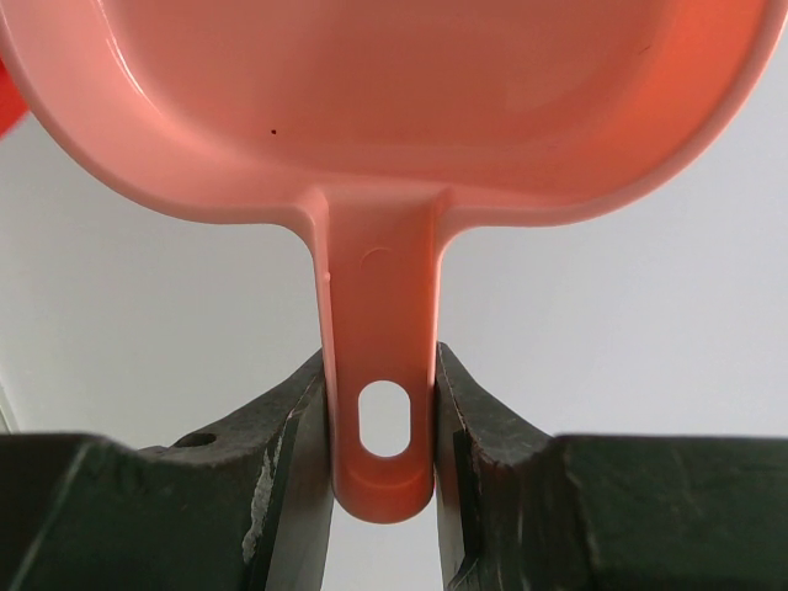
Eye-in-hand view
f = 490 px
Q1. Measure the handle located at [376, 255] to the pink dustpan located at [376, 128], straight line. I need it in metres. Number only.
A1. 0.034

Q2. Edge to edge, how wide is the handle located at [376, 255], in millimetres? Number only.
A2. 25

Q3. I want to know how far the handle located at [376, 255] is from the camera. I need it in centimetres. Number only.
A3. 10.4

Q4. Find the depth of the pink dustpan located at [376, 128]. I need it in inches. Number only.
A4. 4.6

